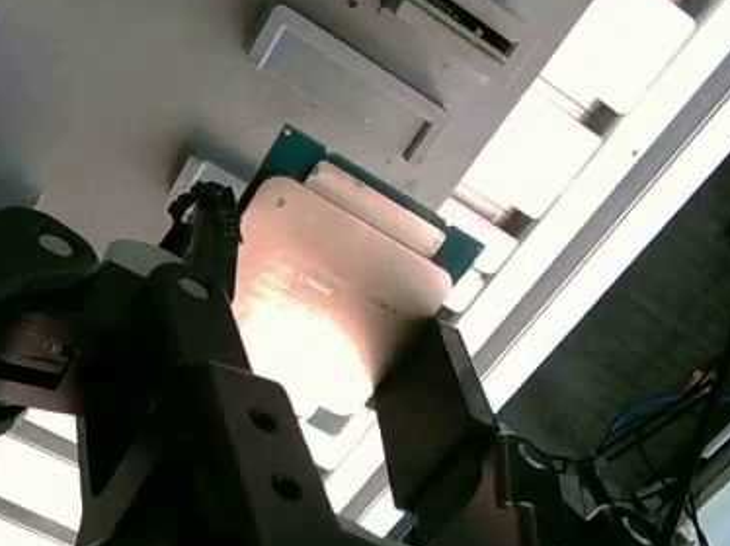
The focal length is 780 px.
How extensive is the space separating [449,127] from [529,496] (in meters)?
0.15

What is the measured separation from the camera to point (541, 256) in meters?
0.27

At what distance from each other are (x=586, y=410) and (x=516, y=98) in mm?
1183

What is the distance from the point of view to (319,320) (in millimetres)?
154

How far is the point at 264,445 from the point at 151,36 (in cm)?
16.7

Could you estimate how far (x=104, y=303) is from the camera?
0.352ft

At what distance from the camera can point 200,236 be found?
13.5 cm

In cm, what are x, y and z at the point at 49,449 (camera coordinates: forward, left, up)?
(27.9, 12.0, -6.7)

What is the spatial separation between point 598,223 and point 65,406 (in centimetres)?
20.1

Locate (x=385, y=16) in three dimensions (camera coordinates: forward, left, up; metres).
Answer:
(0.223, -0.005, 0.071)

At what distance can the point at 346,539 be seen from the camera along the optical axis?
78mm

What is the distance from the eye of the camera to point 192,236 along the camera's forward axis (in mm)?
137

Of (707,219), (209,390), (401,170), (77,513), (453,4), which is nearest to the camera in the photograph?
(209,390)

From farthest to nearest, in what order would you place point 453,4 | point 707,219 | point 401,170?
point 707,219 > point 401,170 > point 453,4

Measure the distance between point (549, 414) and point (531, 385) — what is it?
0.07 metres

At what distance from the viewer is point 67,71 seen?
0.719 feet

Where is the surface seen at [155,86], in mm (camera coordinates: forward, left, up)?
(224, 61, 54)

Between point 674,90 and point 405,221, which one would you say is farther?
point 674,90

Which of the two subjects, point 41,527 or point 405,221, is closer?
point 405,221

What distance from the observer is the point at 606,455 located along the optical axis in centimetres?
126.5

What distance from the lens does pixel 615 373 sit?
4.304ft

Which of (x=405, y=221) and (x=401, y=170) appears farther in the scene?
(x=401, y=170)
